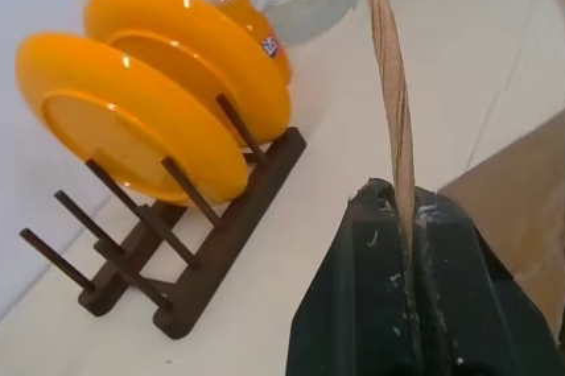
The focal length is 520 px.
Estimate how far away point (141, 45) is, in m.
0.389
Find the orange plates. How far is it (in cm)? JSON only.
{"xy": [141, 103], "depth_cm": 33.5}
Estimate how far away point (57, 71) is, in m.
0.334
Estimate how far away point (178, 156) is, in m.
0.363
